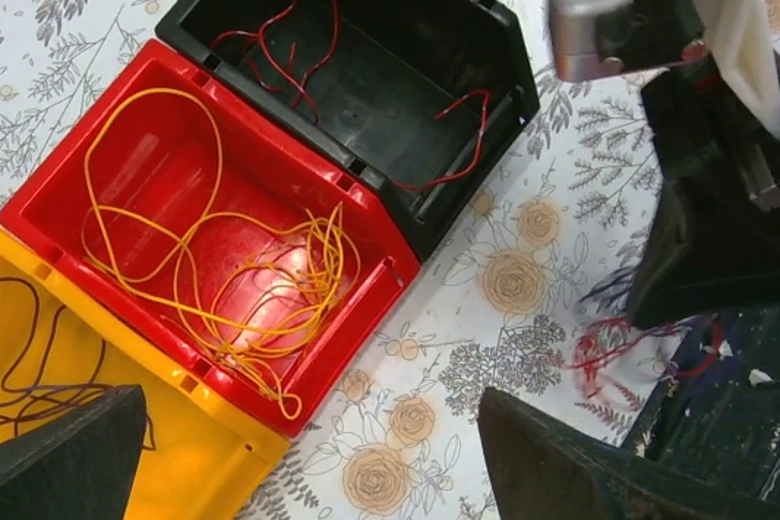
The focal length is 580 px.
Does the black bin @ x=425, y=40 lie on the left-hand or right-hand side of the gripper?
Right

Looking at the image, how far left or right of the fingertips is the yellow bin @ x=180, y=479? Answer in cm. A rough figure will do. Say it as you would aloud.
Left: eight centimetres

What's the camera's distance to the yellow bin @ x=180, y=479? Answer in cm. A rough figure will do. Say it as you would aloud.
Thirty-three centimetres

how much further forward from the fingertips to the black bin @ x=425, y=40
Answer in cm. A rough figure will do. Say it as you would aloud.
Twenty-six centimetres

